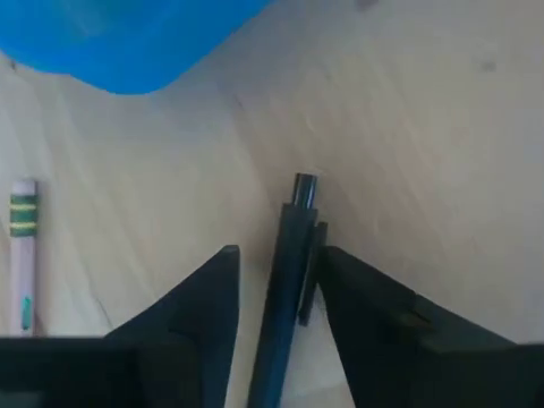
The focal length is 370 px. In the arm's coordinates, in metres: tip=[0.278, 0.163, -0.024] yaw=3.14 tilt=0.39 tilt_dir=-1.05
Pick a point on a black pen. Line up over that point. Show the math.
Black pen: at (286, 272)
Going straight down, the gripper lands at: (288, 266)
Error right in the picture: about 0.000 m
Error up in the picture: about 0.001 m
Picture right, in the arm's axes = (cos(yaw), sin(yaw)) = (cos(3.14), sin(3.14)) = (-1.000, 0.002)
Picture up, in the arm's axes = (-sin(yaw), cos(yaw)) = (-0.002, -1.000)
Move = error right * picture right + error up * picture up = 0.000 * (-1.000, 0.002) + 0.001 * (-0.002, -1.000) = (0.000, -0.001) m
New position = tip + move = (0.278, 0.163) + (0.000, -0.001) = (0.278, 0.162) m
Distance to move = sqrt(0.000^2 + (-0.001)^2) = 0.001 m
Lined up to begin with (within 0.02 m)? 0.001 < 0.02, so yes
